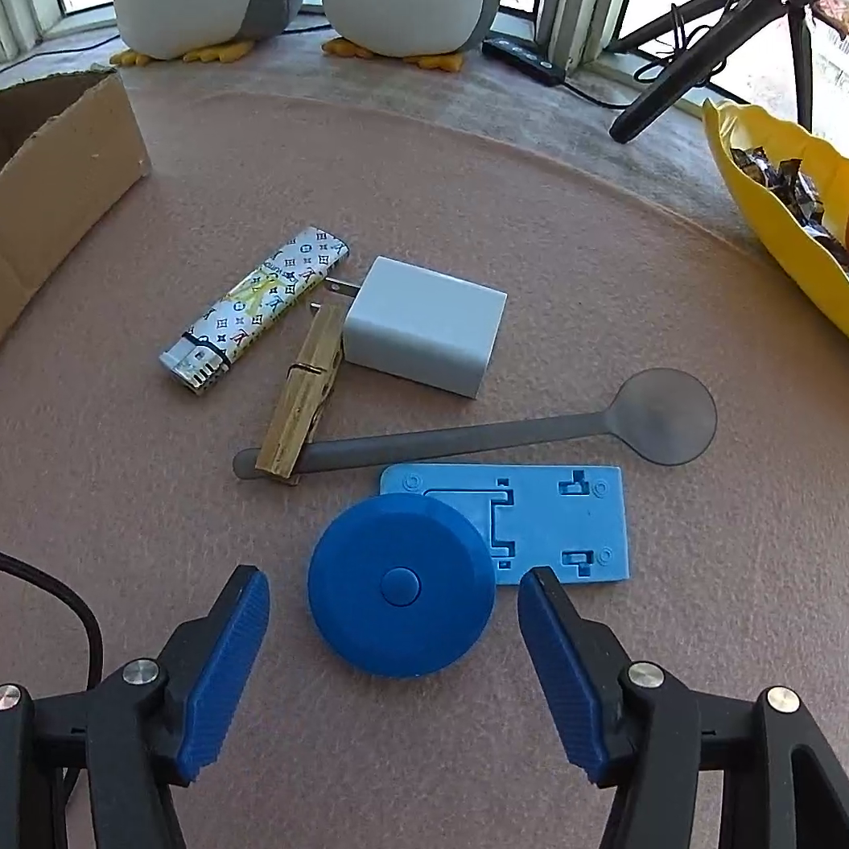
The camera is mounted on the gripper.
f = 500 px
Picture the camera frozen in place: which way must the patterned lighter move to reach the horizontal centre of the image?
right

What horizontal direction, left or right, takes the white charger to the patterned lighter in this picture?
left

Is the 30 millimeters finger gap wide enough to fit the white charger?
No

